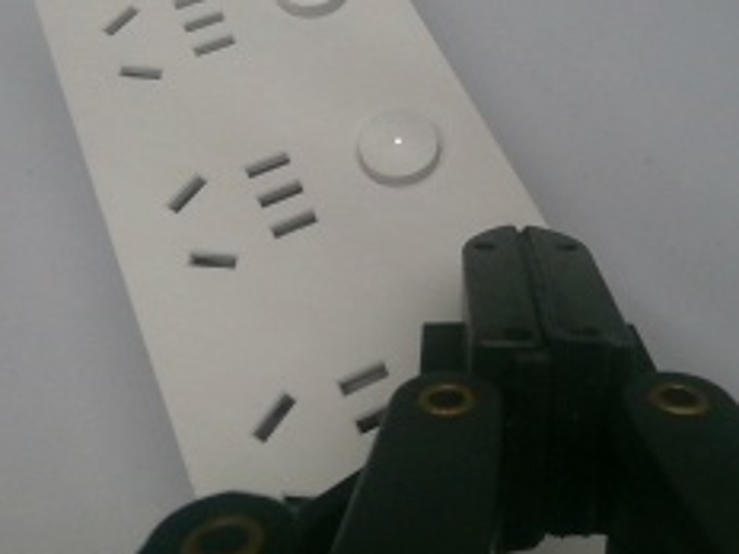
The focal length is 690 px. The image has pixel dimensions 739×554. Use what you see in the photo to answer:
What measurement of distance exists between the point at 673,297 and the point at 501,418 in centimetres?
9.0

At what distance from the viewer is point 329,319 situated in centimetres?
11.2

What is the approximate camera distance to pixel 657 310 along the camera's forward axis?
0.461 feet

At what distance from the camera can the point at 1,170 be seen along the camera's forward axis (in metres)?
0.162

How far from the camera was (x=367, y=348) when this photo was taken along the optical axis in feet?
0.361

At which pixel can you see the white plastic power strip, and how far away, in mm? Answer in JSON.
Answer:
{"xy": [230, 167], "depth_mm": 124}

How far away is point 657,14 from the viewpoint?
17.2cm

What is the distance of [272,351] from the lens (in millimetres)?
111

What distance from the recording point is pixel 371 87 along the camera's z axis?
0.424ft

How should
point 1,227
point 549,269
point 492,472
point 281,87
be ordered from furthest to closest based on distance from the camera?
point 1,227 > point 281,87 > point 549,269 > point 492,472

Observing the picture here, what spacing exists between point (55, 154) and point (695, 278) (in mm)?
145

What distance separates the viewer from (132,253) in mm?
119

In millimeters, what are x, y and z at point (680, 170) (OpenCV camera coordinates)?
(72, -25, 153)

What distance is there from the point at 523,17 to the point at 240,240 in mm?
102

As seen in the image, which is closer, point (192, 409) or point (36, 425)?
point (192, 409)

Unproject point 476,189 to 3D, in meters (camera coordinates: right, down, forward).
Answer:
(0.019, -0.015, 0.120)

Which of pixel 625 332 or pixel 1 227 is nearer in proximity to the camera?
pixel 625 332

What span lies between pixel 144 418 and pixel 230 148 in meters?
0.055
